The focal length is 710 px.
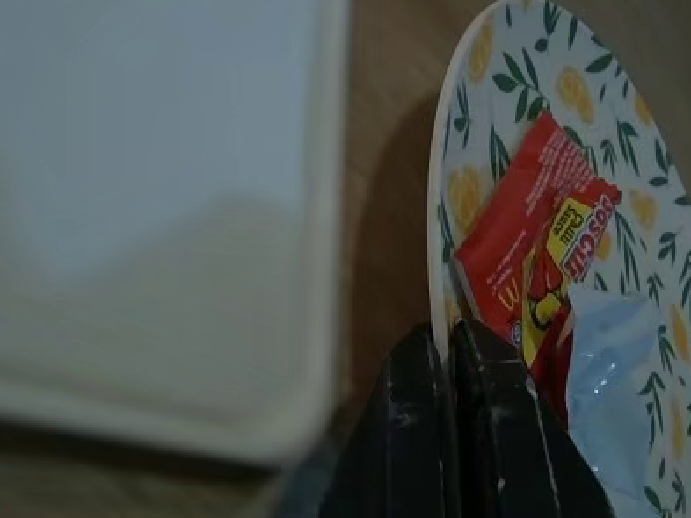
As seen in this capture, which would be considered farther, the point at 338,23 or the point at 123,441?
the point at 338,23

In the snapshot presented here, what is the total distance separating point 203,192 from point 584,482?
0.073 metres

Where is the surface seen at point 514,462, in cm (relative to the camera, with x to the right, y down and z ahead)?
(1.8, 2.1, 7.3)

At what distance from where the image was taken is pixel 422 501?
7.0 centimetres

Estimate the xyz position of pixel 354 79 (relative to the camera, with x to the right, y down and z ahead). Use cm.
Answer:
(0.2, -4.2, 16.4)

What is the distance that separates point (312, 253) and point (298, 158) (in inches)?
0.77

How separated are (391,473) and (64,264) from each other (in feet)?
0.169

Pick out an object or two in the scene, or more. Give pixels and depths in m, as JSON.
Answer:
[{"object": "red packet", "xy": [533, 253], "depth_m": 0.157}]

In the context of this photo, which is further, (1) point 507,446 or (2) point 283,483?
(2) point 283,483

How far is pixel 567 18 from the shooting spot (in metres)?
0.192

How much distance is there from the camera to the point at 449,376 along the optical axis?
9.2 cm

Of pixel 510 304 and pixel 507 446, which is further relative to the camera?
pixel 510 304

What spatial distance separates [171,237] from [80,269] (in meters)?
0.016

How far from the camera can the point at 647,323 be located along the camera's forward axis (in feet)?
0.681

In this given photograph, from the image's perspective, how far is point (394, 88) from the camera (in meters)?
0.177

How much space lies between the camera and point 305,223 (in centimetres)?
13.2

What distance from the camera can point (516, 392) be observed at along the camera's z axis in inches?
3.22

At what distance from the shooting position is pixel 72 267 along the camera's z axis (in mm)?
95
